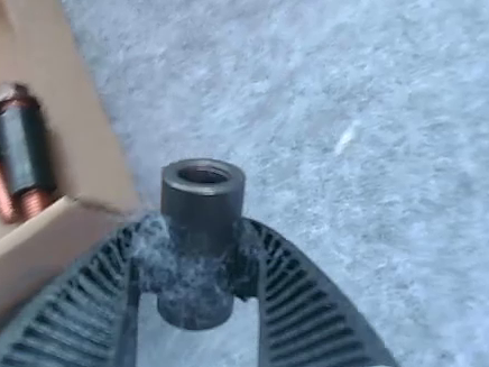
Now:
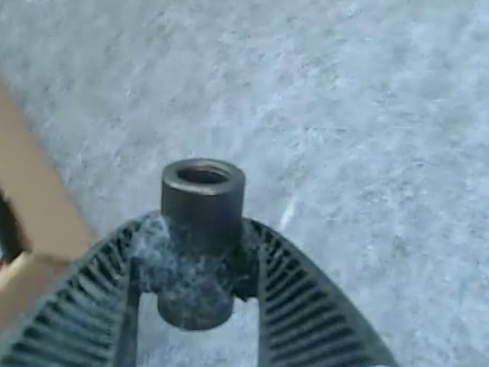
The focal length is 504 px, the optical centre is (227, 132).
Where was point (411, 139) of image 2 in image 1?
out of view
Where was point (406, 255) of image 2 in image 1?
[472, 193]
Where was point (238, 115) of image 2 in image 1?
[300, 27]
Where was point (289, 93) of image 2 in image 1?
[361, 9]
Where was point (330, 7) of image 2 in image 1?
out of view
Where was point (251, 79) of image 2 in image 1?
out of view
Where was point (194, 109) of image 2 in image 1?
[251, 16]
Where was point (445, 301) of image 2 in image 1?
out of view
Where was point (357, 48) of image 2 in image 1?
out of view
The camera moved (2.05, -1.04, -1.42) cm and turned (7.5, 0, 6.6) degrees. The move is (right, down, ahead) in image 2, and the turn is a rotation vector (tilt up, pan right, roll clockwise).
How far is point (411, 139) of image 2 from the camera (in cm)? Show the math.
In image 1: out of view, so can't triangulate
Estimated depth ~ 18.8 cm
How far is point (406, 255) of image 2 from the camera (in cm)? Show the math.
In image 1: (472, 193)
Lens distortion: small
Without the rotation = (472, 193) rotated by (-7.5, 0, -6.6) degrees = (487, 232)
Disparity in x = 487 - 406 = 81 px
Pixels from centre = 487 - 227 = 260 px
Depth = (focal length * move right - pixels from centre * move ahead) / disparity = (504 * 2.05 - 260 * (-1.42)) / 81 = (1033.2 - (-369.2)) / 81 = 1402.4 / 81 = 17.3 cm
